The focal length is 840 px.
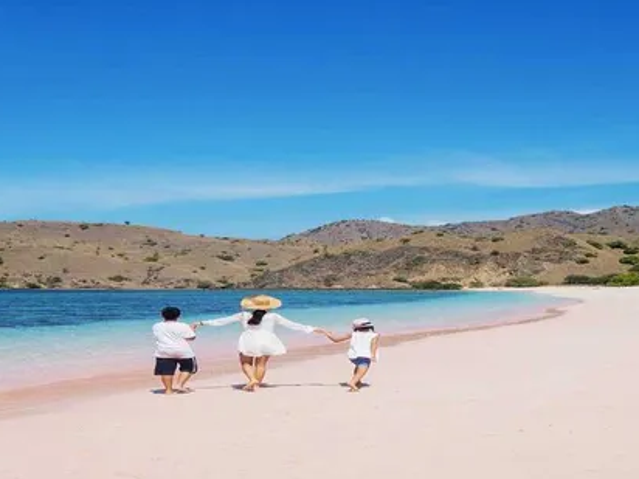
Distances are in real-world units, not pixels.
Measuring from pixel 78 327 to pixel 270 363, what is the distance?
15.5 meters

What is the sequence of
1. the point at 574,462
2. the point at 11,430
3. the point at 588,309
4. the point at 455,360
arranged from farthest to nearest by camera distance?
the point at 588,309
the point at 455,360
the point at 11,430
the point at 574,462

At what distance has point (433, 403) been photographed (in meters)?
10.7

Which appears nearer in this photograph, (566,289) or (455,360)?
(455,360)

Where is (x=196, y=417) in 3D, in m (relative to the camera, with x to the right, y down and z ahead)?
(-1.51, 2.19, 10.14)

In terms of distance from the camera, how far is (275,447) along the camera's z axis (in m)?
8.10

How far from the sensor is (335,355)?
62.3 ft

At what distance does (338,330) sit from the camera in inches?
1111

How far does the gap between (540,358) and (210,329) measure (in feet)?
53.9

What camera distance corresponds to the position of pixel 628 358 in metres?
15.5

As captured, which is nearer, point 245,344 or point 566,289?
point 245,344

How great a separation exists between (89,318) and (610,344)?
24.9 metres

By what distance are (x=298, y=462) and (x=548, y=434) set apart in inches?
104

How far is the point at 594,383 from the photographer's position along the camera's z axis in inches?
479

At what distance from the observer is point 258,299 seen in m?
13.6

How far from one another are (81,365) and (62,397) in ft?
17.8

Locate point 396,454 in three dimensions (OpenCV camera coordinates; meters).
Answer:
(0.70, 1.97, 7.66)

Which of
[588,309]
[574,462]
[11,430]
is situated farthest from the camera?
[588,309]

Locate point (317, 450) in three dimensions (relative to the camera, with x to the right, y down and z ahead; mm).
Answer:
(-25, 2011, 7942)

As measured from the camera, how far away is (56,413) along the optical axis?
34.7ft

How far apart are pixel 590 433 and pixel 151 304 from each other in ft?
157

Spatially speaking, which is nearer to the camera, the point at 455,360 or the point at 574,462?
the point at 574,462

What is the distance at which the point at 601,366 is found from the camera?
14387 mm
